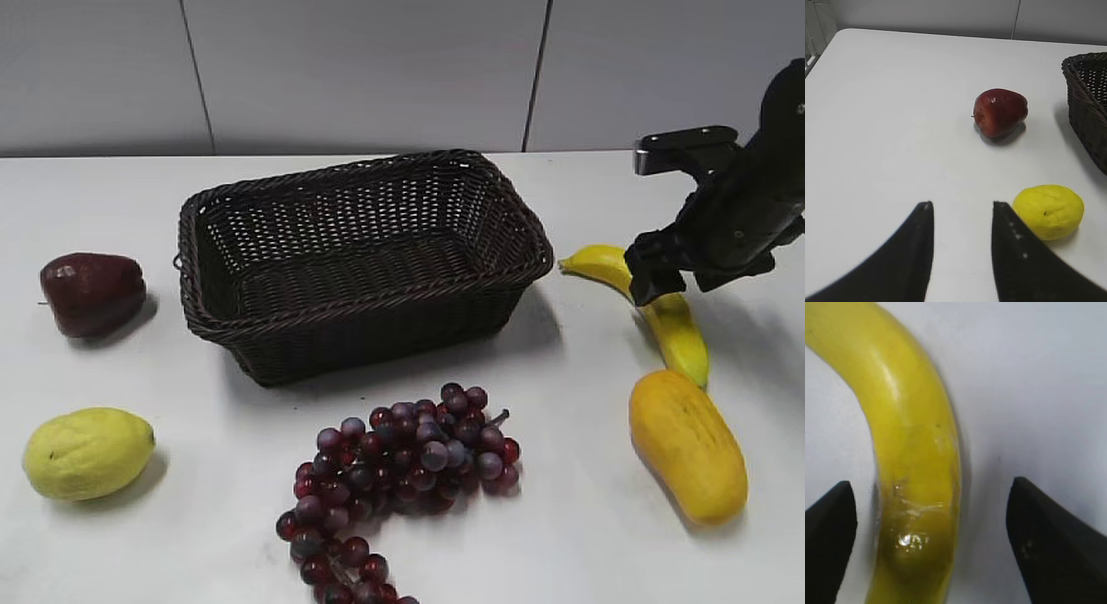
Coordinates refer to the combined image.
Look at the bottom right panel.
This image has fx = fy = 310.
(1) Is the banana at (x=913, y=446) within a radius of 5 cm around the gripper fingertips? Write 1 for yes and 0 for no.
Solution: 1
